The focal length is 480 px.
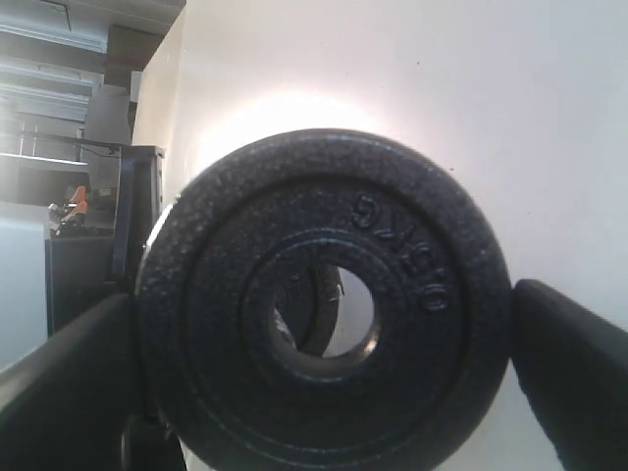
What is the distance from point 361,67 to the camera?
1.015 ft

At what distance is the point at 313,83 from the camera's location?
377mm

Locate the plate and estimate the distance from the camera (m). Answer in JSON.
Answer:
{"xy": [412, 325], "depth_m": 0.100}

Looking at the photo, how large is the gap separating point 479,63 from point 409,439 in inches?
6.52

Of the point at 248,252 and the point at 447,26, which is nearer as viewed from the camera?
the point at 248,252

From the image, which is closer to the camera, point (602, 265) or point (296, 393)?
point (296, 393)

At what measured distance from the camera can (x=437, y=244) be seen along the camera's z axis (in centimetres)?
10.1

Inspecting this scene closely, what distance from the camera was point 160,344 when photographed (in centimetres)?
9.7

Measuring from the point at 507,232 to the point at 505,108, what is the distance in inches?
1.96

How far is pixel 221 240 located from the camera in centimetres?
9.8

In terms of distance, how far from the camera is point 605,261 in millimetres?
146

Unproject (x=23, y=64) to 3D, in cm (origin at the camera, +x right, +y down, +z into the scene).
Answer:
(-213.0, -113.3, 359.5)

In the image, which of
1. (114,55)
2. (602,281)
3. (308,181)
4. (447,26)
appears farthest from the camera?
(114,55)

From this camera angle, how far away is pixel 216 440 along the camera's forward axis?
0.320 ft

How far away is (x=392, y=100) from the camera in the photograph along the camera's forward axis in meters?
0.269

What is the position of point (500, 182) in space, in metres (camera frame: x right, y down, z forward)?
(0.073, -0.014, 0.188)

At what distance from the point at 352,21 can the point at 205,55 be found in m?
0.538
